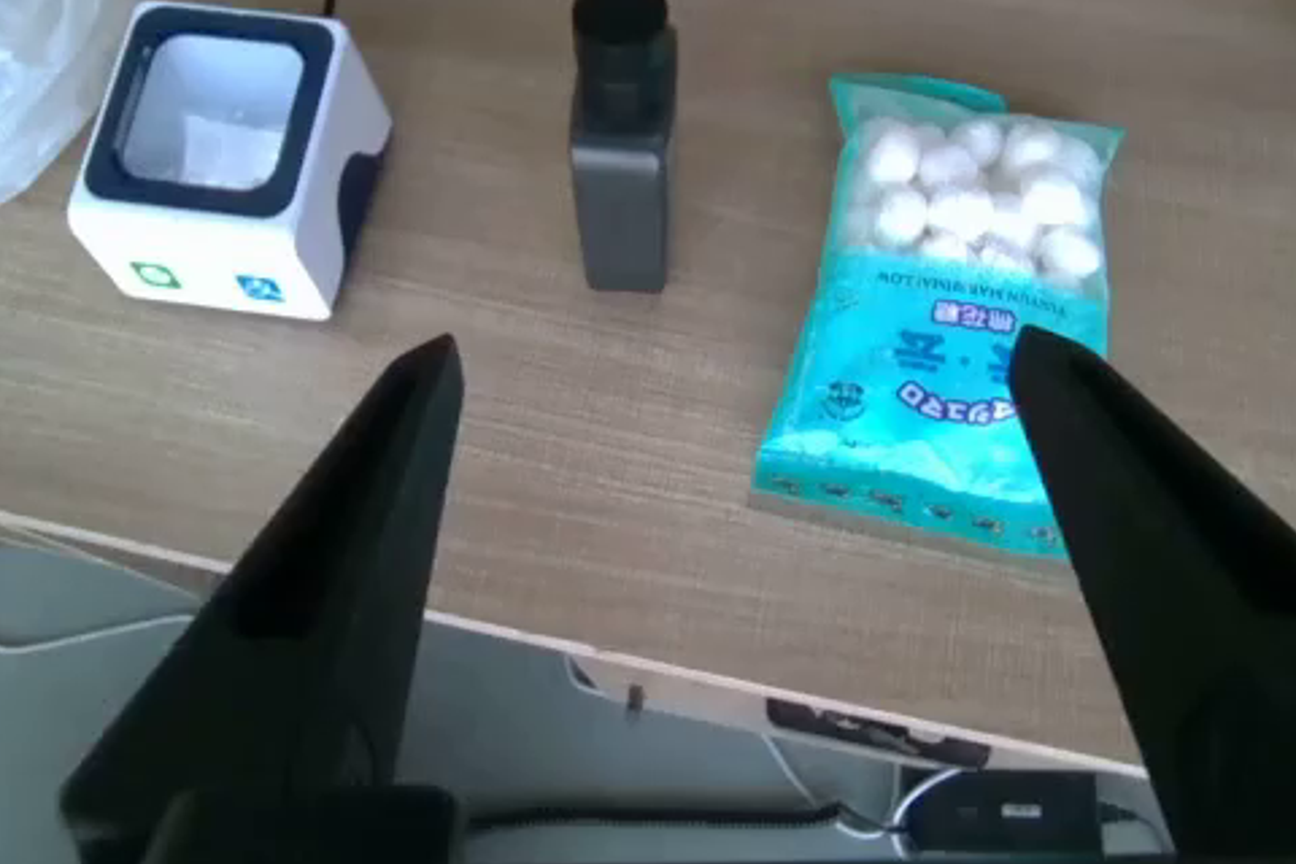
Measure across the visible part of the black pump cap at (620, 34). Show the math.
True span ≈ 2.9 cm
Endpoints: (577, 38), (668, 30)
Apparent span = √((668 - 577)² + (38 - 30)²) = 91 px
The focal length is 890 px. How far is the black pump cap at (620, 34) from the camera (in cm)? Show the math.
Depth = focal length × true span / apparent span = 890 × 2.9 / 91 = 28.4 cm
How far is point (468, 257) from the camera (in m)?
0.408
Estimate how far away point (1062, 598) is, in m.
0.356
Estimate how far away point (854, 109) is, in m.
0.401
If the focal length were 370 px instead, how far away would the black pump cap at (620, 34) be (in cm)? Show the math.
Depth = focal length × true span / apparent span = 370 × 2.9 / 91 = 11.8 cm
